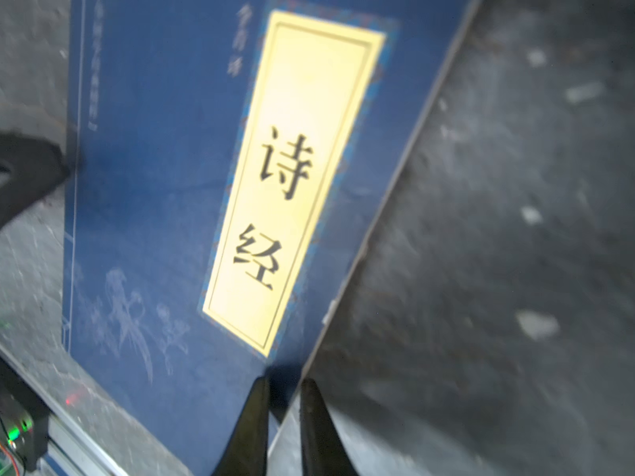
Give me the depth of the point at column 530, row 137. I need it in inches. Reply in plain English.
Its depth is about 2.7 inches.
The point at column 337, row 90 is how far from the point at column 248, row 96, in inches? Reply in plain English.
That's roughly 1.1 inches.
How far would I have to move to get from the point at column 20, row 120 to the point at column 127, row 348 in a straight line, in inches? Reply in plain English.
~4.8 inches
